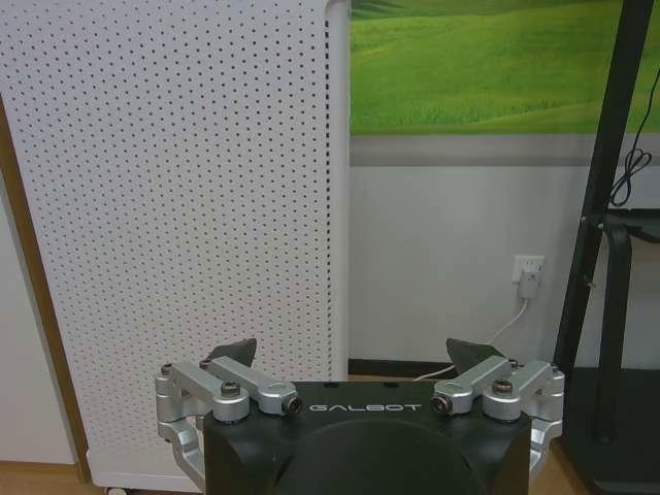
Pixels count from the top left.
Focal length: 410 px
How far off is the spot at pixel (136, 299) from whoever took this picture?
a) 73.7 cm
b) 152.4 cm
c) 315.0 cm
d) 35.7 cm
a) 73.7 cm
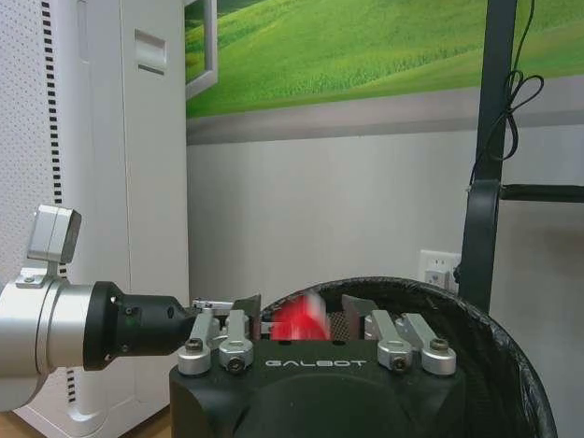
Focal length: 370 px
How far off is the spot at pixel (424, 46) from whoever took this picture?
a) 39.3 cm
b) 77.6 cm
b) 77.6 cm
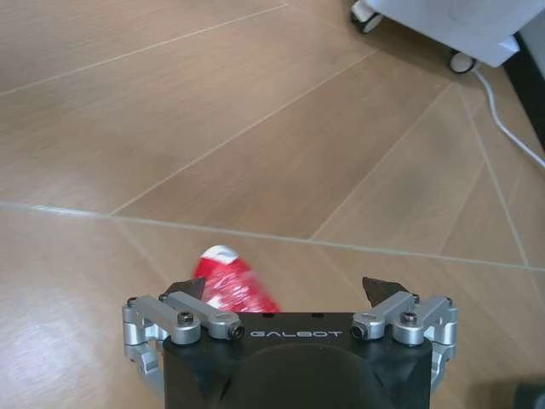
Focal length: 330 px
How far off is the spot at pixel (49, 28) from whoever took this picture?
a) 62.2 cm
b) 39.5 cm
b) 39.5 cm
